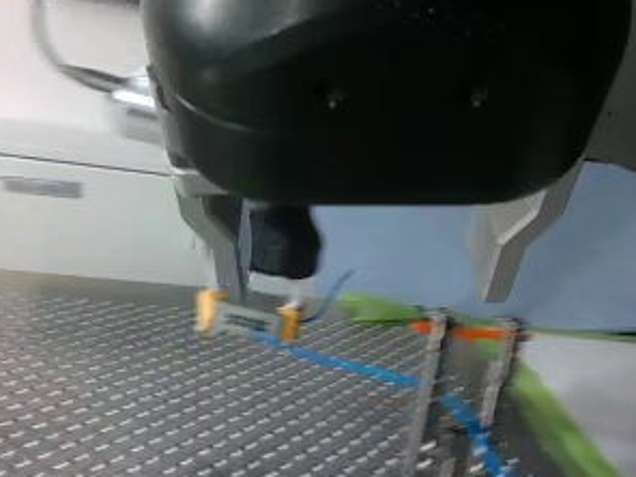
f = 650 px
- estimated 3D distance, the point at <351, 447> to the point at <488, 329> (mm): 316
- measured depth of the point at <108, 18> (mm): 1208
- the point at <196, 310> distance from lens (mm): 615
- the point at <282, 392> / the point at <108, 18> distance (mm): 956
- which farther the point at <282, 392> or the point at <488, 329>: point at <488, 329>
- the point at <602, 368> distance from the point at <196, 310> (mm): 401
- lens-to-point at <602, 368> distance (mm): 644
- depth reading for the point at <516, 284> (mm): 823
